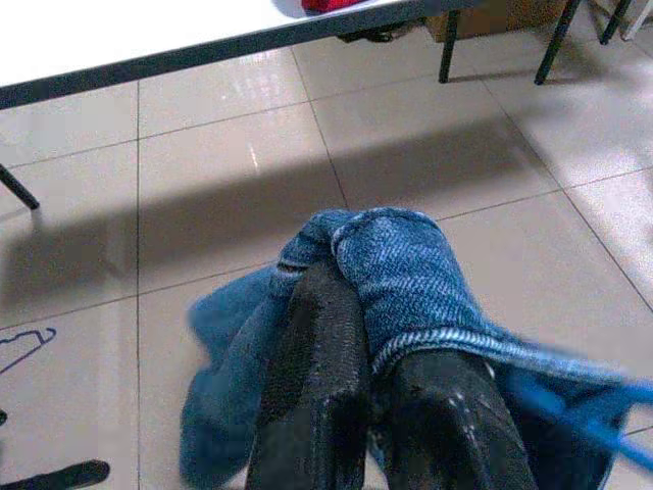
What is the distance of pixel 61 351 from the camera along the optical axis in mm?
895

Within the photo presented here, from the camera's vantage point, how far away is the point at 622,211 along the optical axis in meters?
0.97

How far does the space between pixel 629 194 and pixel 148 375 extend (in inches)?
46.51

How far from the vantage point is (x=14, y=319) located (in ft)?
3.08

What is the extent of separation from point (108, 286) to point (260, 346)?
1.00 metres

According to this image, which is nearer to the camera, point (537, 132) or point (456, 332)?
point (456, 332)

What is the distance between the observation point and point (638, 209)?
97.0 cm

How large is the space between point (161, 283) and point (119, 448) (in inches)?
13.66

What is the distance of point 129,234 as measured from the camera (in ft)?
3.37

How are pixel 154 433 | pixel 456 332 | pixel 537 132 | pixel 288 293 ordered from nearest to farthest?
pixel 456 332, pixel 288 293, pixel 154 433, pixel 537 132

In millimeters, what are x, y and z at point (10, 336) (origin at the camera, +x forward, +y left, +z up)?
(921, 728, -202)

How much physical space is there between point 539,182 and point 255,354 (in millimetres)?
1082

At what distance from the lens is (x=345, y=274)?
0.252 ft

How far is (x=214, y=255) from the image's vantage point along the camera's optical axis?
97.8 centimetres

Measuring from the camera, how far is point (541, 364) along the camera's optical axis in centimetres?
6.9

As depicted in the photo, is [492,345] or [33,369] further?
[33,369]

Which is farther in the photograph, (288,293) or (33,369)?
(33,369)

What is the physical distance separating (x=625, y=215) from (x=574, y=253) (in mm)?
171

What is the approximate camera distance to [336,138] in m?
1.14

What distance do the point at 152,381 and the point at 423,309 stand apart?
92.0 centimetres

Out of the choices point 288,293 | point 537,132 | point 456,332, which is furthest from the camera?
point 537,132

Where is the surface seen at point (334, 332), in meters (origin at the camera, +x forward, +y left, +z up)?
(0.063, 0.000, -0.013)

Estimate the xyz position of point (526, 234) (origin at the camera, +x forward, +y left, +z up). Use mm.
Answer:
(961, -454, 29)
